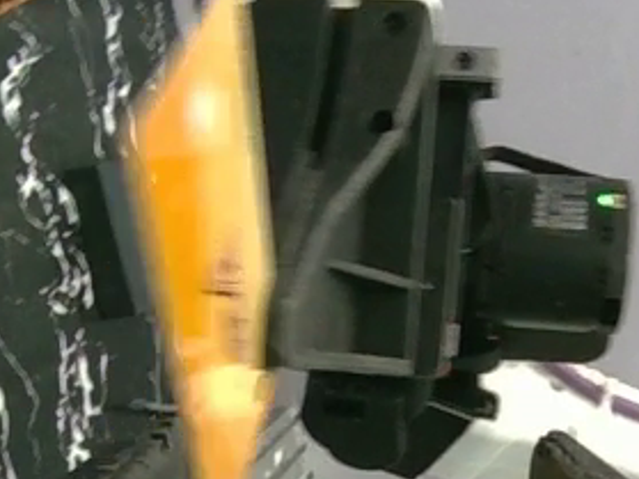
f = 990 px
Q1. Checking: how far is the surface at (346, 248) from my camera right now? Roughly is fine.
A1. 0.24m

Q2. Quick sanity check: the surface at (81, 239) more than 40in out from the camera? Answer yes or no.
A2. no

